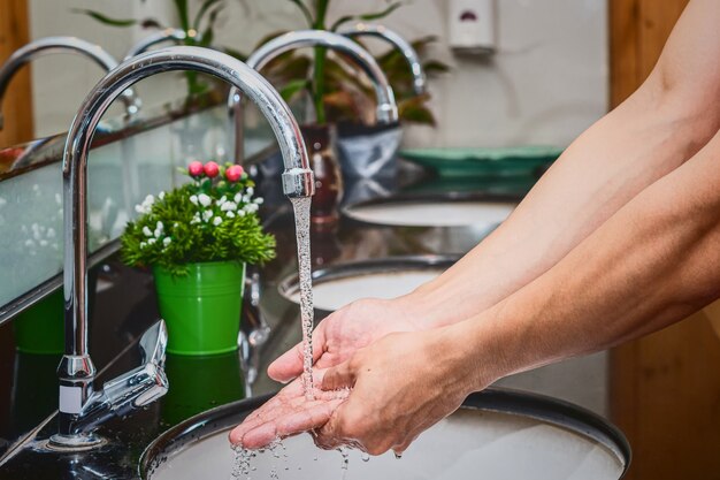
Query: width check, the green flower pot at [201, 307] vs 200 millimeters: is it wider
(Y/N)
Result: N
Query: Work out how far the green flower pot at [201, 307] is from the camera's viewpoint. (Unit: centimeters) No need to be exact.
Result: about 158 centimeters
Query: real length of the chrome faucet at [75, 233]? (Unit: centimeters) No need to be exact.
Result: about 32 centimeters
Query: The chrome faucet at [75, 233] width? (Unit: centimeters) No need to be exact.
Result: about 19 centimeters
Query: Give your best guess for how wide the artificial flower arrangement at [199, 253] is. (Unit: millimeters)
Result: about 133 millimeters
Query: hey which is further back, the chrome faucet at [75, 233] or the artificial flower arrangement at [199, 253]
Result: the artificial flower arrangement
